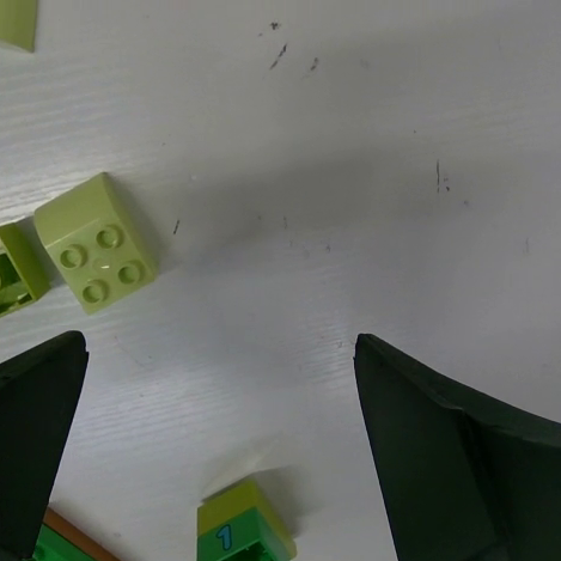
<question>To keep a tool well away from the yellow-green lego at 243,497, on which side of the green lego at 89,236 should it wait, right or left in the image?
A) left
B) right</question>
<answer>A)</answer>
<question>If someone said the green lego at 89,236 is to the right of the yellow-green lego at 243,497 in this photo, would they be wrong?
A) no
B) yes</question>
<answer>B)</answer>
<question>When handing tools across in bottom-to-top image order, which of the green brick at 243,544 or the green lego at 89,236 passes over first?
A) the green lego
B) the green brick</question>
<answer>B)</answer>
